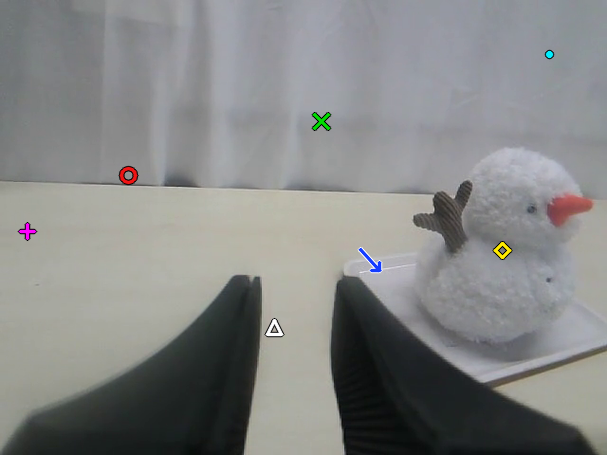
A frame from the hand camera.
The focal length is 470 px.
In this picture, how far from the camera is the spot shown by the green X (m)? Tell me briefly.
Depth: 0.716 meters.
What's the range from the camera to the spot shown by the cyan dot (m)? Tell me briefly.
0.754 meters, roughly.
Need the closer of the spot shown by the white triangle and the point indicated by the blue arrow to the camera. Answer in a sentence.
The spot shown by the white triangle sits closer.
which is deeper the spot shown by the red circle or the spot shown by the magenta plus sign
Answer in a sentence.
The spot shown by the red circle is farther.
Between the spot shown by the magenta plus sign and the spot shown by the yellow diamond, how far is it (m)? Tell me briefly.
About 0.490 meters apart.
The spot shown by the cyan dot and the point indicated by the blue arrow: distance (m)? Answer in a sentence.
That's roughly 0.483 meters.
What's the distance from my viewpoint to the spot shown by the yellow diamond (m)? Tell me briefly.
0.401 meters.
